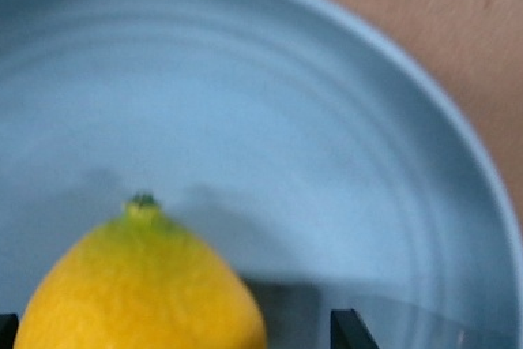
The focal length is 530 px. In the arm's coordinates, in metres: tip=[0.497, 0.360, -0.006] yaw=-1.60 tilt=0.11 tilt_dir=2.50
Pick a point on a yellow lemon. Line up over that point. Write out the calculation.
Yellow lemon: pixel (142, 344)
Spot straight below the gripper: (176, 318)
Offset right in the image ≈ 0.000 m
Offset up in the image ≈ 0.028 m (measured in the arm's xy plane; from this camera angle, the point appears below the landing spot)
Image right, in the arm's axes = (cos(yaw), sin(yaw)) = (cos(-1.60), sin(-1.60)) = (-0.029, -1.000)
Image up, in the arm's axes = (-sin(yaw), cos(yaw)) = (1.000, -0.029)
Move = offset right · image right + offset up · image up = 0.000 · (-0.029, -1.000) + 0.028 · (1.000, -0.029) = (0.028, -0.001) m
Goal = tip + move = (0.497, 0.360) + (0.028, -0.001) = (0.525, 0.359) m
Length of the move = √(0.028² + (-0.001)²) = 0.028 m
Already lined up (within 0.02 m)? 0.028 ≥ 0.02, so no
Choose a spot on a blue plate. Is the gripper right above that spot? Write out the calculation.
Blue plate: pixel (318, 111)
Spot straight below the gripper: (176, 318)
Offset right in the image ≈ 0.040 m
Offset up in the image ≈ 0.068 m
Image right, in the arm's axes = (cos(yaw), sin(yaw)) = (cos(-1.60), sin(-1.60)) = (-0.029, -1.000)
Image up, in the arm's axes = (-sin(yaw), cos(yaw)) = (1.000, -0.029)
Move = offset right · image right + offset up · image up = 0.040 · (-0.029, -1.000) + 0.068 · (1.000, -0.029) = (0.067, -0.042) m
Goal = tip + move = (0.497, 0.360) + (0.067, -0.042) = (0.564, 0.318) m
Length of the move = √(0.067² + (-0.042)²) = 0.079 m
Lined up (within 0.02 m)? 0.079 ≥ 0.02, so no
